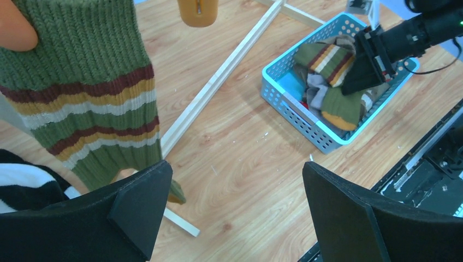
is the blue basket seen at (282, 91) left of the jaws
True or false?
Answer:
false
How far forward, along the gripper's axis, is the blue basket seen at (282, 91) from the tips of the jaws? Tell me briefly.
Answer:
26.1 centimetres or so.
